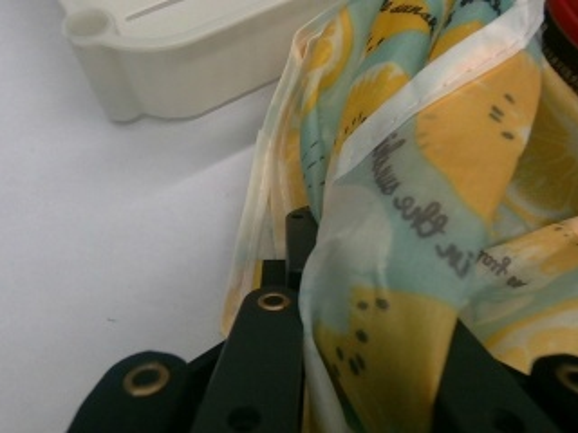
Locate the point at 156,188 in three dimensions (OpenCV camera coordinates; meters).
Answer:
(-0.047, -0.010, 0.138)

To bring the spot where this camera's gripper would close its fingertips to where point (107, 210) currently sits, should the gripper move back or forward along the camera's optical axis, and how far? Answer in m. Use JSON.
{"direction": "forward", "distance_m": 0.019}

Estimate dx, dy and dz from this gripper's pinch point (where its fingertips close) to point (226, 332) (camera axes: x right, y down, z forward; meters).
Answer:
(-0.026, 0.027, 0.002)

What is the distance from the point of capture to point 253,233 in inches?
4.64

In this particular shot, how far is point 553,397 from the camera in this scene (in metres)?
0.06

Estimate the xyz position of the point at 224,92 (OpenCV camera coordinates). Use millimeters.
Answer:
(-25, -47, 149)

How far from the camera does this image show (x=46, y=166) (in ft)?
0.46

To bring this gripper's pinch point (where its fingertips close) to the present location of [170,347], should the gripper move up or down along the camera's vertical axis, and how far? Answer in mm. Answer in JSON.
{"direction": "down", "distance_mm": 30}

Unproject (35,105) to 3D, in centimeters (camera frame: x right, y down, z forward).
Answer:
(-10.1, -4.4, 15.3)

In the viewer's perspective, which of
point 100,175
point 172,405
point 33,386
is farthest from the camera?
point 100,175

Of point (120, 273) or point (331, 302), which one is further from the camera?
point (120, 273)

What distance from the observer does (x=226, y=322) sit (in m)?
0.12

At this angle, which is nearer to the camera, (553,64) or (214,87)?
(553,64)

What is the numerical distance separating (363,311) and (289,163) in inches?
2.60

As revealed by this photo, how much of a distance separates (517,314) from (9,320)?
0.14 m

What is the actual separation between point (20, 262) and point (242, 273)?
0.236 feet

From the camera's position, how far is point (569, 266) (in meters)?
0.09

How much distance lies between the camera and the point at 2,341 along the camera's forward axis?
0.365ft

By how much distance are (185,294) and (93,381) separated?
0.111 feet

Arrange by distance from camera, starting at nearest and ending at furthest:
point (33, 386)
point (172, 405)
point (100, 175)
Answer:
point (172, 405)
point (33, 386)
point (100, 175)

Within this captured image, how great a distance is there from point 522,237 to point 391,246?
58 millimetres

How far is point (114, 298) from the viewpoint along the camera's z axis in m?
0.12

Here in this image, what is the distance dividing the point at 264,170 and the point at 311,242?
42mm

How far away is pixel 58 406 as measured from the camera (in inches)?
4.10

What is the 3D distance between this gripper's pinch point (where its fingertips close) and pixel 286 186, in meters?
0.02

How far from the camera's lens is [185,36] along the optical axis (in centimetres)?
12.1

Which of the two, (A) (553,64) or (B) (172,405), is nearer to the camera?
(B) (172,405)
